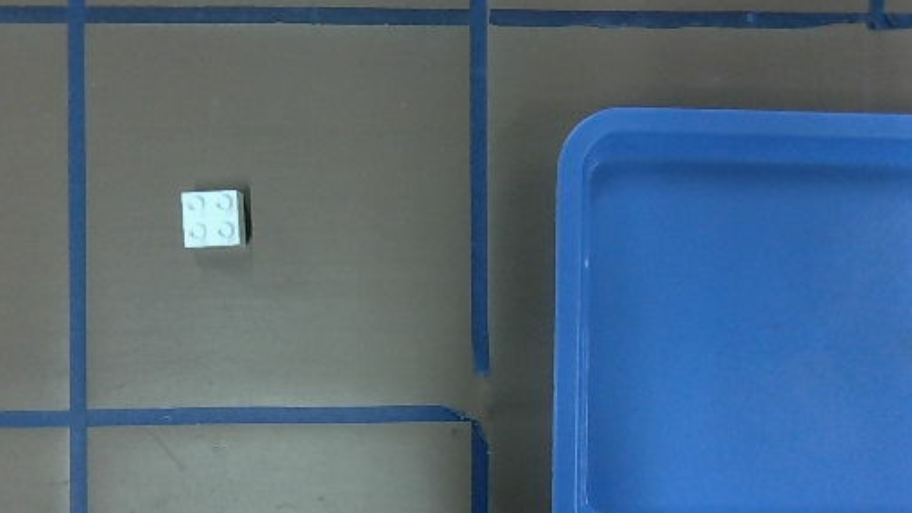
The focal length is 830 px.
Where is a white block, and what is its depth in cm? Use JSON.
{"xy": [212, 214], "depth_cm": 48.7}
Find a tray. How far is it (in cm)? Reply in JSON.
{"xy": [785, 286], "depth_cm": 50.8}
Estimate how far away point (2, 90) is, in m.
0.493
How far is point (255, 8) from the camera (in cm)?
49.8
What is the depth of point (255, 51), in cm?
49.9
